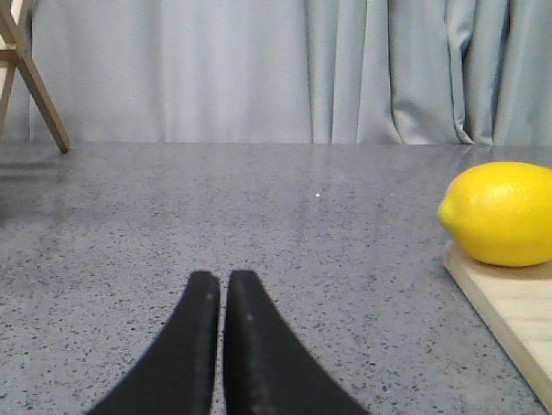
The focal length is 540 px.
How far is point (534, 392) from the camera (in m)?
0.26
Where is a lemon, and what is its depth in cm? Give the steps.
Position in the image: (508, 212)
Opposite edges: (506, 161), (506, 265)
Apparent span = 265 - 161 = 104 px
Physical span ~ 6.3 cm
Distance = focal length * physical span / apparent span = 540 * 6.3 / 104 = 32.7 cm
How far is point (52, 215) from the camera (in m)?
0.48
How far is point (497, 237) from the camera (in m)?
0.32
